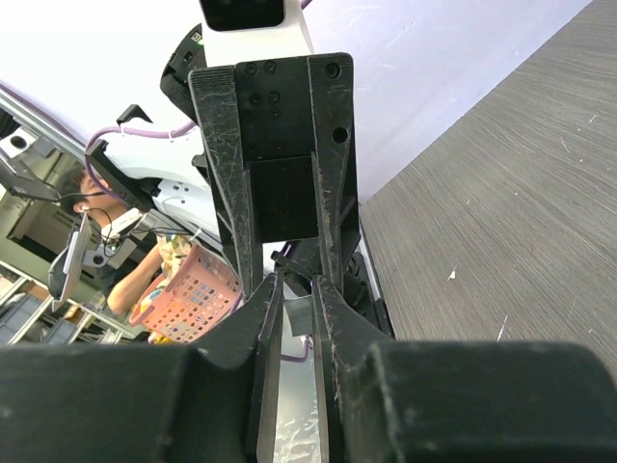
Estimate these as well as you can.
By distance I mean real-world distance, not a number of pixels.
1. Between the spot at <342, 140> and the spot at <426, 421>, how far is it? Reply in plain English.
It's about 16.8 cm.
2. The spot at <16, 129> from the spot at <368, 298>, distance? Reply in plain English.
I'd say 74.2 cm.
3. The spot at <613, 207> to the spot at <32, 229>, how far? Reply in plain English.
Around 456.1 cm.
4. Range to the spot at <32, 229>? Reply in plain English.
377.1 cm from the camera.
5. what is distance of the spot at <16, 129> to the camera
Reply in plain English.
73.1 cm, roughly.
